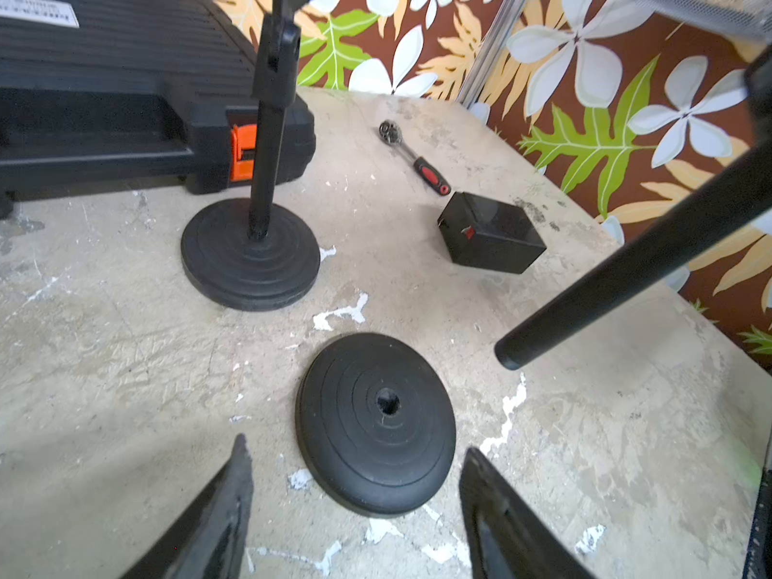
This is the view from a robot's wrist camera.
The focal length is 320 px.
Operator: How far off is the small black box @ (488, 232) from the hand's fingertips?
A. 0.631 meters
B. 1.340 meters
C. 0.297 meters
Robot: C
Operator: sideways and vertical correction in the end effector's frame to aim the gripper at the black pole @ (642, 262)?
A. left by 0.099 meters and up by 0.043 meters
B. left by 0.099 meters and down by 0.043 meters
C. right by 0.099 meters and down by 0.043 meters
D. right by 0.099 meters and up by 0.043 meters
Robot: D
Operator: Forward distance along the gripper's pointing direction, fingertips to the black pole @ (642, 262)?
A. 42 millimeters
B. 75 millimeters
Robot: A
